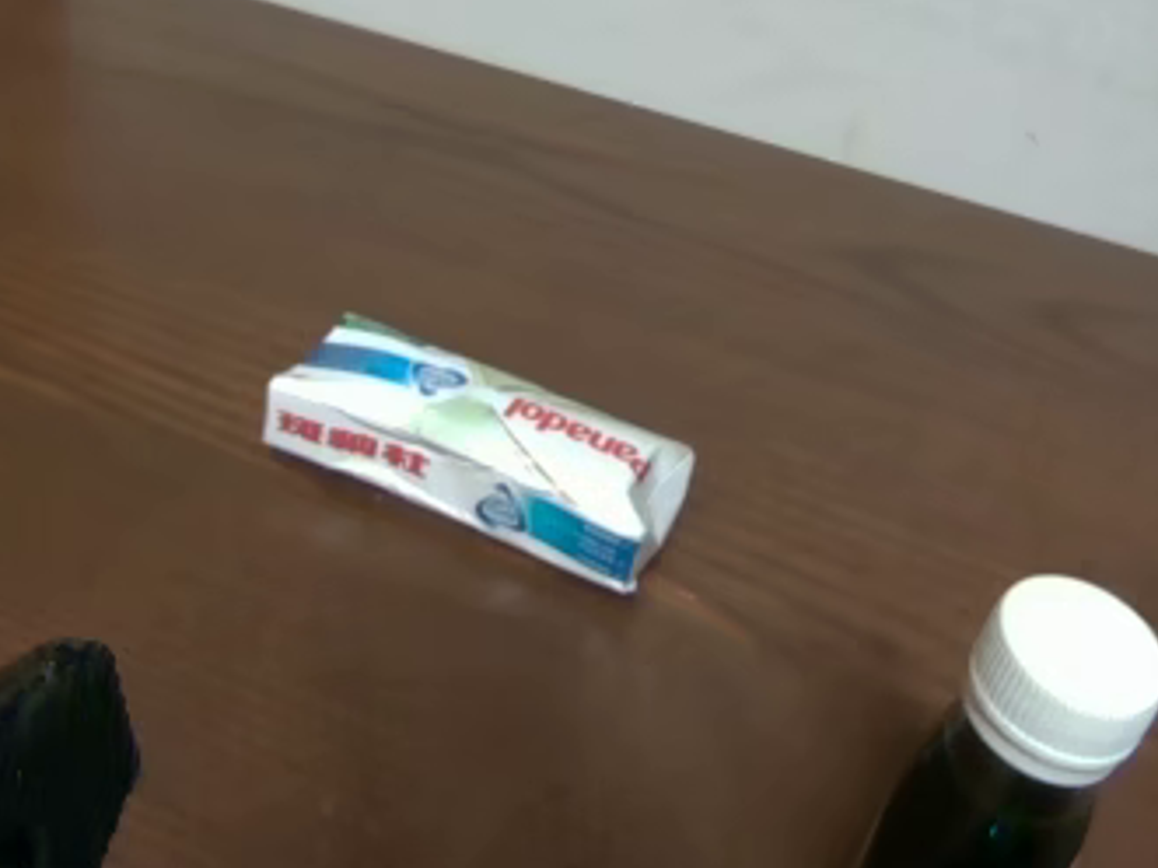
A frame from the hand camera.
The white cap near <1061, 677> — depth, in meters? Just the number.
0.182
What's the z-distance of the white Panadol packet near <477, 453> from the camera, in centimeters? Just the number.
32.3
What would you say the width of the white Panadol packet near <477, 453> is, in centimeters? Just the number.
4.6
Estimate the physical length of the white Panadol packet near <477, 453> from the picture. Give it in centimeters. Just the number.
12.5
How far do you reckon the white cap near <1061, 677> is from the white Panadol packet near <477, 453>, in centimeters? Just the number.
18.3
